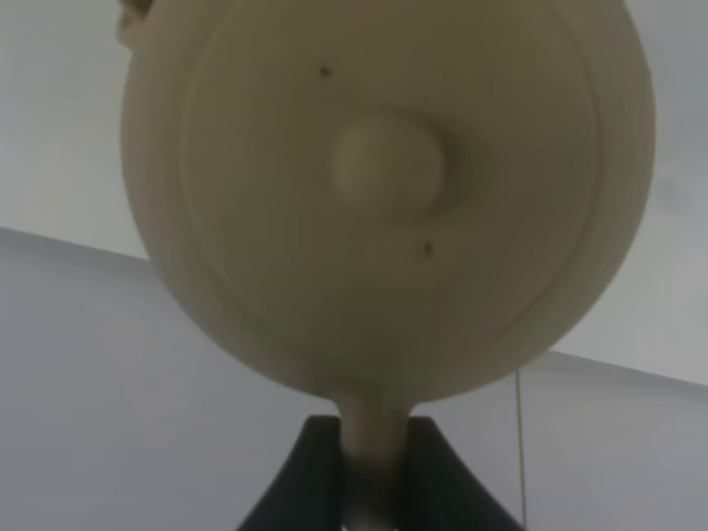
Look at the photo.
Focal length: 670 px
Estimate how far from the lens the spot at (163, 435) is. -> 42.0 cm
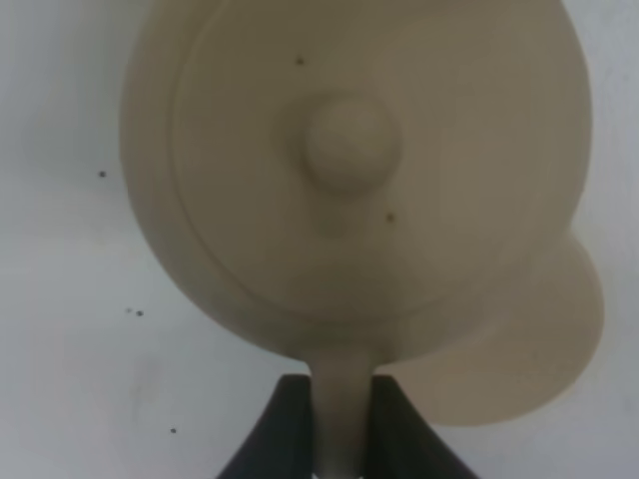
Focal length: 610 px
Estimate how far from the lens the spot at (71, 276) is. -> 27.0 cm
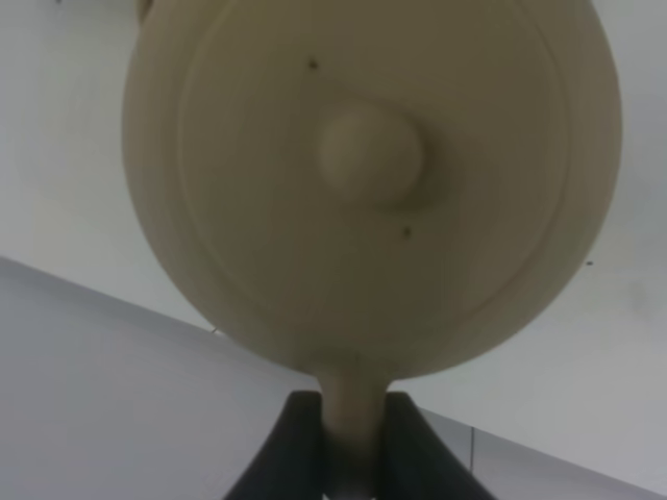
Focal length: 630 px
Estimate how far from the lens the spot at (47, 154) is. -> 29.7 cm
